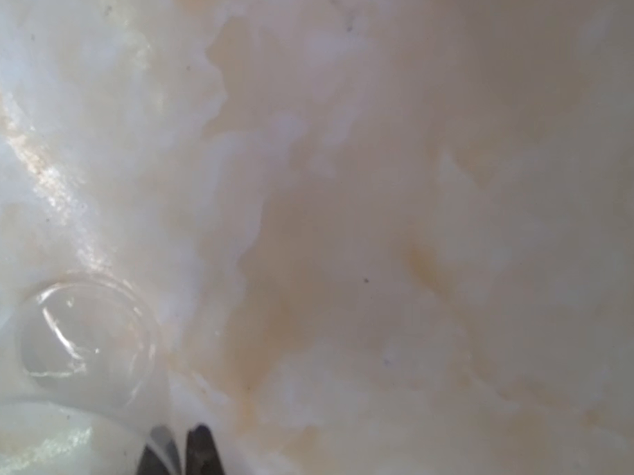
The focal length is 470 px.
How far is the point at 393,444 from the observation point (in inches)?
5.76

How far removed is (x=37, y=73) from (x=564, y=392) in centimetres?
15.1

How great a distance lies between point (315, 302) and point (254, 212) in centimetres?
2.8

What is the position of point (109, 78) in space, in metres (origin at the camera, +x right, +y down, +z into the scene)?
(-0.044, -0.032, 0.091)

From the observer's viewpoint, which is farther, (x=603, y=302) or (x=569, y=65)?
(x=603, y=302)

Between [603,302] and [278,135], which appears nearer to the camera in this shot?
[278,135]

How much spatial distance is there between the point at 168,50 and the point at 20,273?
6.5 cm

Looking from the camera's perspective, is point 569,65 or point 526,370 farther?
point 526,370

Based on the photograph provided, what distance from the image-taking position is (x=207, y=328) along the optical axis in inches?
4.75

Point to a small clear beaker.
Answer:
[32, 421]

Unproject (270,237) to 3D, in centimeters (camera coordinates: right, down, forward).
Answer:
(-1.2, 0.0, 11.4)

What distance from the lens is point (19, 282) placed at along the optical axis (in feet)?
0.34

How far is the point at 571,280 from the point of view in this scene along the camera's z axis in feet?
0.44

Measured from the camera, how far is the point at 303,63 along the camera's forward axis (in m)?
0.10

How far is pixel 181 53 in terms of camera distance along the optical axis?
0.09 metres

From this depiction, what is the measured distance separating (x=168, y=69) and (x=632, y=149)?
0.10m

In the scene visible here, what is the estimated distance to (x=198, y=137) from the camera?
10.1 centimetres

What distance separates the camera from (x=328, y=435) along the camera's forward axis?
0.14 meters
